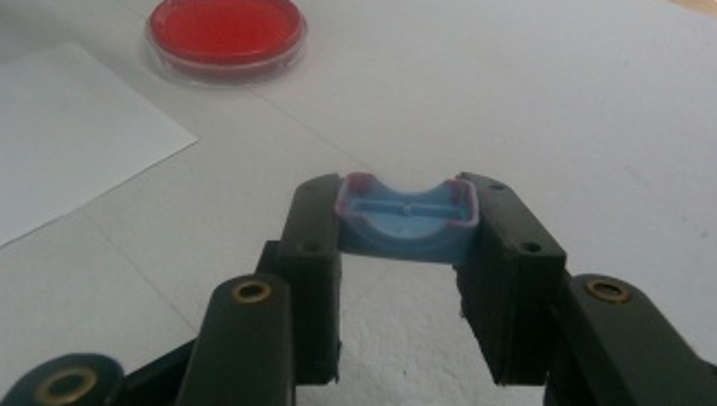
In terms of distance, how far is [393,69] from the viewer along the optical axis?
0.249m

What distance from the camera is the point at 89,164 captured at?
184 millimetres

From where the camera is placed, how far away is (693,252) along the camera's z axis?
0.608 ft

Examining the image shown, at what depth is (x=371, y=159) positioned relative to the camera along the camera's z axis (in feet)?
0.660

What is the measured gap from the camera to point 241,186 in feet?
0.606

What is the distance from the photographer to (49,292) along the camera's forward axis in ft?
0.484

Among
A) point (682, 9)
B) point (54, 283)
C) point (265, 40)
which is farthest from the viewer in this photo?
point (682, 9)

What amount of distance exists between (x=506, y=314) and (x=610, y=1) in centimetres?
34.5

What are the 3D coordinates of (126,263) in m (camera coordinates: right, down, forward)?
(-0.076, 0.020, 0.157)

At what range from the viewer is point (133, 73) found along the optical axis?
0.225 m

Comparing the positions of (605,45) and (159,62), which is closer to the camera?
(159,62)

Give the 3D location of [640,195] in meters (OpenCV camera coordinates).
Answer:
(0.120, -0.003, 0.204)

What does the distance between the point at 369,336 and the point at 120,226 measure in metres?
0.094

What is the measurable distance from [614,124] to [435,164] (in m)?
0.102

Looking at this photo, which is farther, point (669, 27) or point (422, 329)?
point (669, 27)

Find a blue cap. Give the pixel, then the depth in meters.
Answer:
[409,212], 0.080 meters

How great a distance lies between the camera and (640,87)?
261mm

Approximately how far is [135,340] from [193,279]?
0.081 feet
